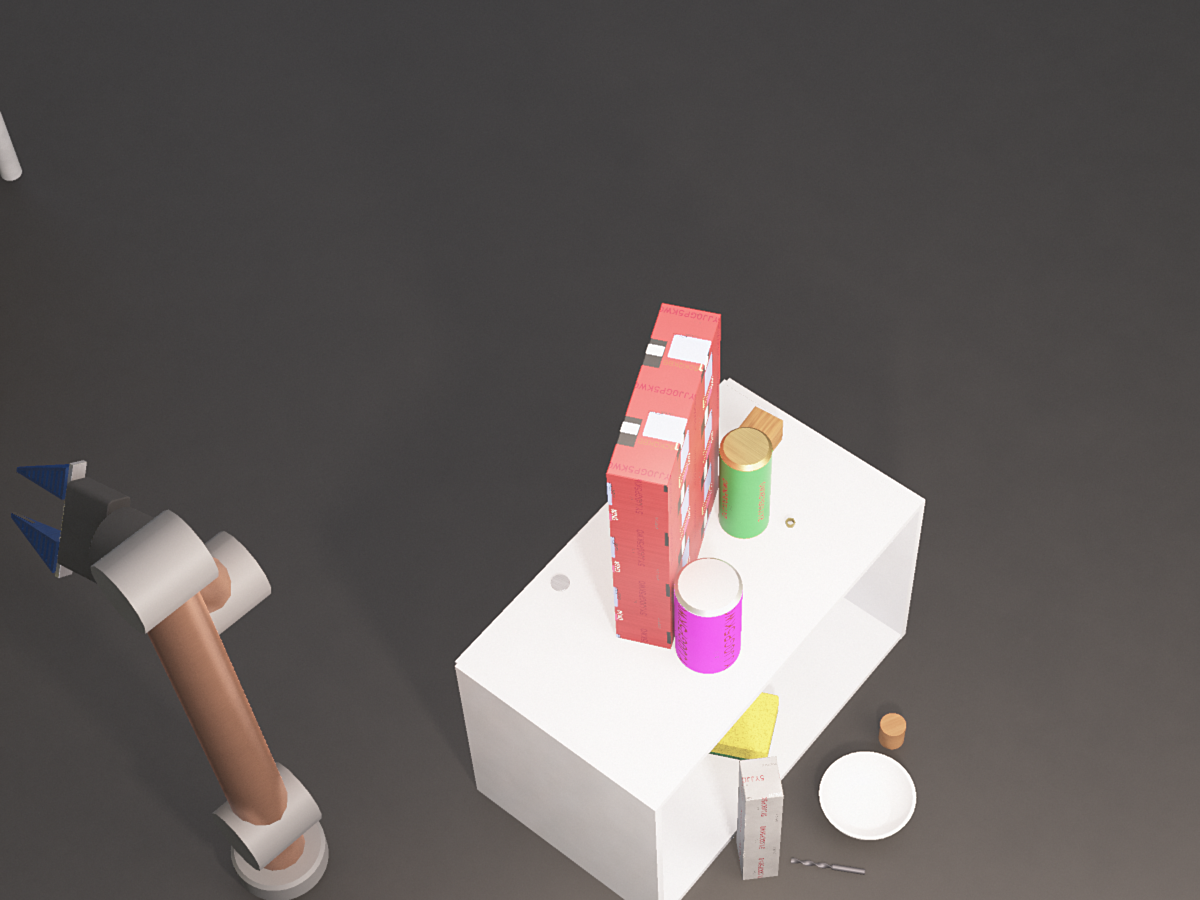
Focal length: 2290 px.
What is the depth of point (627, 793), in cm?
220.4
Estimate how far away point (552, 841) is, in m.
2.461
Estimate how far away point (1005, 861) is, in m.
2.442
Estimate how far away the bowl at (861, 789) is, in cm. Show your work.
Real size: about 9.9 cm
Endpoints: (835, 763), (900, 828)
Size in the image = sqrt((900 - 835)^2 + (828 - 763)^2) = 92 px
Depth = focal length * real size / size in the image = 2290 * 9.9 / 92 = 246.4 cm
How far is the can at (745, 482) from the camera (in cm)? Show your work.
Real size: about 5.1 cm
Endpoints: (719, 482), (770, 483)
Size in the image = sqrt((770 - 719)^2 + (483 - 482)^2) = 51 px
Depth = focal length * real size / size in the image = 2290 * 5.1 / 51 = 229.0 cm
